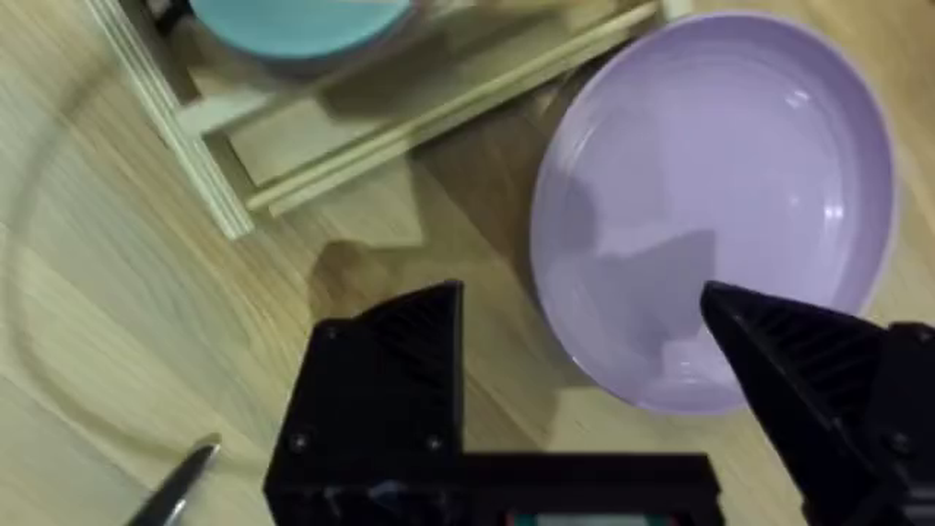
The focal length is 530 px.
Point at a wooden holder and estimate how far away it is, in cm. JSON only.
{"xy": [292, 161], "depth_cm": 21.1}
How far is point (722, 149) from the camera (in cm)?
24.8
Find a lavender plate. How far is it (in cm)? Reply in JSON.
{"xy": [731, 174], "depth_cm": 25.1}
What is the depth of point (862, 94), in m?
0.23
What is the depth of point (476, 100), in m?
0.20
